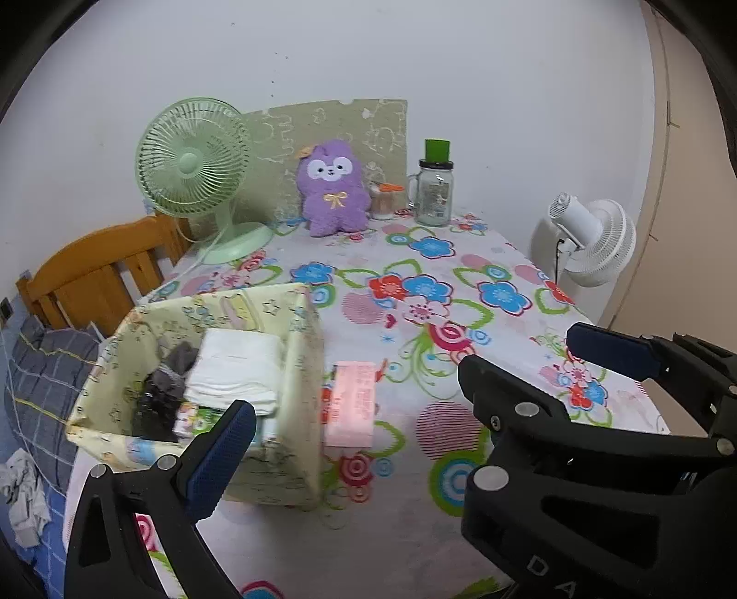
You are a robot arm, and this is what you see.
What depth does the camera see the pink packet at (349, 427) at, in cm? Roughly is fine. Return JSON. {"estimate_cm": 24}
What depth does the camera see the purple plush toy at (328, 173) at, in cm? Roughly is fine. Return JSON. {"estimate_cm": 51}
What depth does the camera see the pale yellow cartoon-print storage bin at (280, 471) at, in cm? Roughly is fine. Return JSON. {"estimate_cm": 13}
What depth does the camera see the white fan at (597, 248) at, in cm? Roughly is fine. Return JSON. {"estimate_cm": 58}
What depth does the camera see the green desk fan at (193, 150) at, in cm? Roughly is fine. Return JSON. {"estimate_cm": 32}
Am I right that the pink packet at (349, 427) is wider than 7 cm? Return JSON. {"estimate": false}
